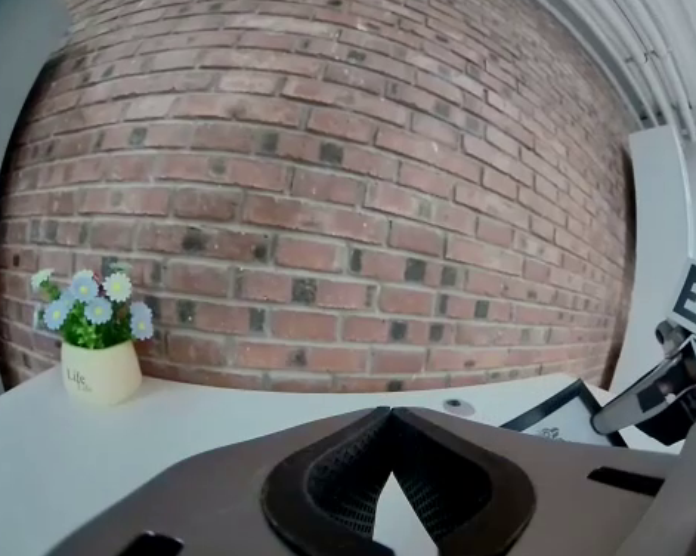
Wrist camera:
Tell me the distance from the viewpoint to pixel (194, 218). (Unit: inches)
13.0

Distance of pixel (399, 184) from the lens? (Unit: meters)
0.382

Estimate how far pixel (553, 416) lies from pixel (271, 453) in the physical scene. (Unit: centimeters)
25.1

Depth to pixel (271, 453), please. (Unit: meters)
0.062

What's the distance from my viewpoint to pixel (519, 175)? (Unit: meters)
0.429

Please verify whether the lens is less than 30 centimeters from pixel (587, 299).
Nope.

